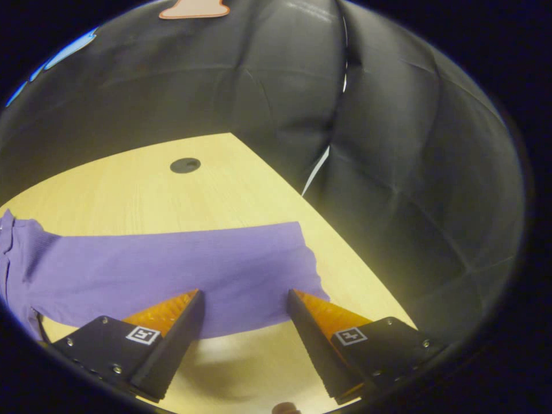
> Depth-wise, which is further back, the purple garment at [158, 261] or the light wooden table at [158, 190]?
The light wooden table is the farther one.
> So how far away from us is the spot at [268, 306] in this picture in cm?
The depth is 13.2 cm.
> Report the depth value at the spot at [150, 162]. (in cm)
Around 26.8 cm.
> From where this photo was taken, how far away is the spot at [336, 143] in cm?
Its depth is about 46.4 cm.
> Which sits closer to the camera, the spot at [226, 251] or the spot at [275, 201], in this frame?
The spot at [226, 251] is closer to the camera.
